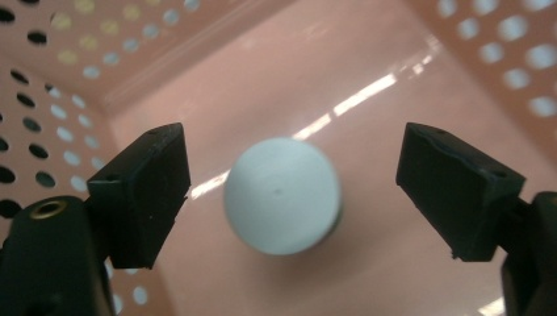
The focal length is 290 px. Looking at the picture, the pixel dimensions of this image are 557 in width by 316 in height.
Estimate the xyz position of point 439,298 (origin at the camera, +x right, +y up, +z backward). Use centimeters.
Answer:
(8.4, -7.3, -14.8)

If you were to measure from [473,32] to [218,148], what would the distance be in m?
0.17

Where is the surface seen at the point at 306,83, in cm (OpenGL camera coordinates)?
(1.8, 5.0, -19.0)

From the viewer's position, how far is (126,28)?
0.581 feet

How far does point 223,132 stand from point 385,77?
0.366ft

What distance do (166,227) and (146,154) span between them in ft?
0.07

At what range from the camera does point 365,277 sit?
0.517ft

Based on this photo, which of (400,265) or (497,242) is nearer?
(497,242)

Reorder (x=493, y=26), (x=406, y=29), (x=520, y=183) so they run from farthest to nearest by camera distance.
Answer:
1. (x=406, y=29)
2. (x=493, y=26)
3. (x=520, y=183)

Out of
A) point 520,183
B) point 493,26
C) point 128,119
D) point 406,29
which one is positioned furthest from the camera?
point 128,119

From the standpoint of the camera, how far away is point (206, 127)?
0.652 feet

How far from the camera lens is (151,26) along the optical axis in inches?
7.23

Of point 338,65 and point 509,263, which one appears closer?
point 509,263

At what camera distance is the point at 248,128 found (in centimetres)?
19.2

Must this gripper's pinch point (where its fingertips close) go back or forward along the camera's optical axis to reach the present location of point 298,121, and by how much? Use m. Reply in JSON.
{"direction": "forward", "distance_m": 0.078}

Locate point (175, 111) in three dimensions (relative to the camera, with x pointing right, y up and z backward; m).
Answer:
(-0.075, 0.034, -0.206)

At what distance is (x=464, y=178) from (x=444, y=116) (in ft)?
0.35

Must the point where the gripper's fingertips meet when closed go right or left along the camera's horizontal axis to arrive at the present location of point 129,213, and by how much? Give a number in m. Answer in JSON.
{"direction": "left", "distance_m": 0.041}

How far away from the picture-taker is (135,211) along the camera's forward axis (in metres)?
0.07

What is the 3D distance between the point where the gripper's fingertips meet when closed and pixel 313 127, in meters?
0.08

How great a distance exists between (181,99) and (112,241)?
6.00 inches

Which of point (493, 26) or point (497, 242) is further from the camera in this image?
point (493, 26)

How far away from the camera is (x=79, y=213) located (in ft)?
0.21

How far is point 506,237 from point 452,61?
14.0 centimetres

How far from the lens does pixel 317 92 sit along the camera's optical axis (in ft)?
0.61

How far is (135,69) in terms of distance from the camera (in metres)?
0.20

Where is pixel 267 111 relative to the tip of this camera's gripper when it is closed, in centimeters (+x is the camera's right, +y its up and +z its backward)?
(-1.3, 2.7, -8.4)
